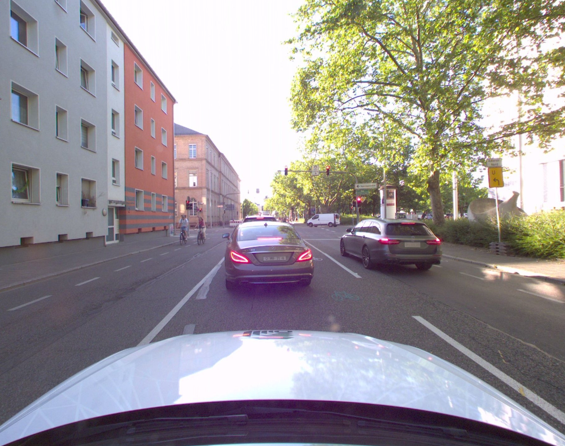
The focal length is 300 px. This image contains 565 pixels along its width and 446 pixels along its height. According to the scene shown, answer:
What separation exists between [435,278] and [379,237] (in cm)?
161

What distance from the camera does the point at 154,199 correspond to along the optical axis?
22535mm

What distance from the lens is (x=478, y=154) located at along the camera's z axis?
65.4 ft

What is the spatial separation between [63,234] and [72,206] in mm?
1289

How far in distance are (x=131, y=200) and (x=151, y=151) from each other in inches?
199

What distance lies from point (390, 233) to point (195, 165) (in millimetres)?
39792

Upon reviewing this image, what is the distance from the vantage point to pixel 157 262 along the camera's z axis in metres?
11.0

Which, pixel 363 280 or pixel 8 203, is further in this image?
pixel 8 203

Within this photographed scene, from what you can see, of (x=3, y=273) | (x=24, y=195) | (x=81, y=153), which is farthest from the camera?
(x=81, y=153)

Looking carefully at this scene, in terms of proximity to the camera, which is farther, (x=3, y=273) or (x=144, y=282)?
(x=3, y=273)

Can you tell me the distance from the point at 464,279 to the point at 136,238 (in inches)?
727

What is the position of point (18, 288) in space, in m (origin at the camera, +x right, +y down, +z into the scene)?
(-6.46, 1.57, 7.05)

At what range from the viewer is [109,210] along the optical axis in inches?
662

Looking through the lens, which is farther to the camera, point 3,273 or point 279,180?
point 279,180

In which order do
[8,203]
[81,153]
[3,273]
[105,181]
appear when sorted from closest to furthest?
1. [3,273]
2. [8,203]
3. [81,153]
4. [105,181]

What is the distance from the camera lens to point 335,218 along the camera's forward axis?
4347 cm

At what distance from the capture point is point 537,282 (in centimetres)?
747

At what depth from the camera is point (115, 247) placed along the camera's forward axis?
51.9ft

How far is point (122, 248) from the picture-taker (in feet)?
50.9

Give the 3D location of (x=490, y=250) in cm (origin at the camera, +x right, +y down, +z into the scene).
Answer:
(805, 104, 1247)

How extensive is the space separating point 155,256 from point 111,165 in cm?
707

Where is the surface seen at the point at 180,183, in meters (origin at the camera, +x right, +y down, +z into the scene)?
(-15.19, -5.82, 43.68)

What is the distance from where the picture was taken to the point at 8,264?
9.59 m
